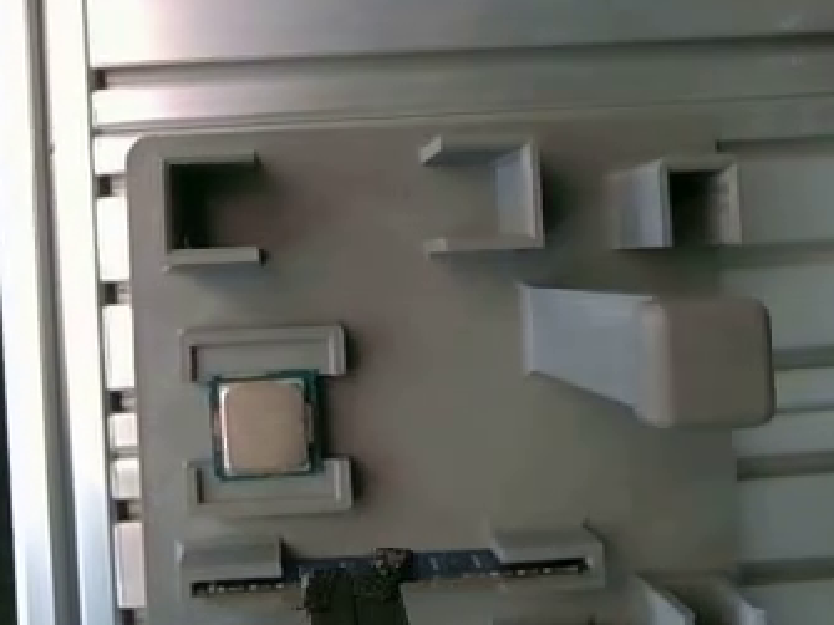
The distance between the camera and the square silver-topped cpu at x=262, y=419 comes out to 13.6 in.
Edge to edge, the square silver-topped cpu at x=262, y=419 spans 1.3 in.
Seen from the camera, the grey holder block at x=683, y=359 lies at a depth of 8.7 in.
